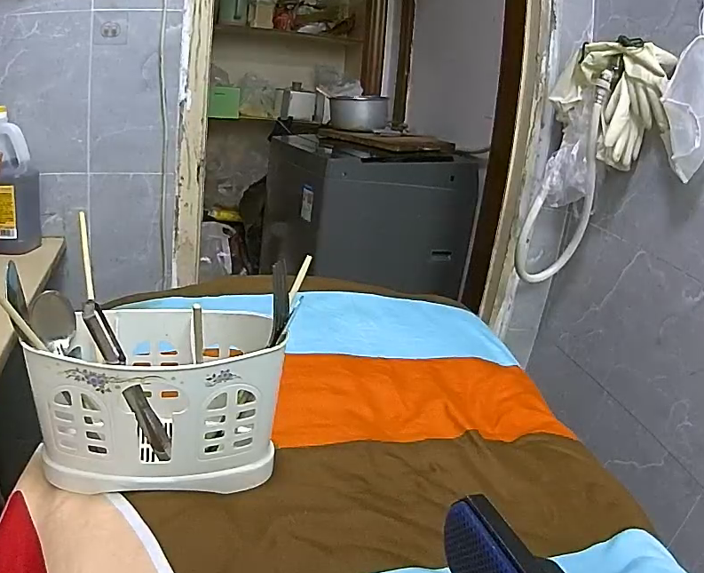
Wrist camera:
**camera to the surface at (536, 487) longer than camera to the surface at (225, 24)?**
No

**The surface at (298, 97) from the surface at (325, 137), distance? Answer in a sentence.**
As the crow flies, the surface at (298, 97) to the surface at (325, 137) is 0.46 m.

**How far from the camera would you say the surface at (298, 97) is? Answer in a sentence.**
The surface at (298, 97) has a depth from the camera of 2.10 m.

**Say whether the surface at (75, 218) sits closer to the lens than the surface at (259, 220) does.**
Yes

**camera to the surface at (325, 137) distance pls
Answer in a sentence.**
The estimated depth of the surface at (325, 137) from the camera is 1.74 m.

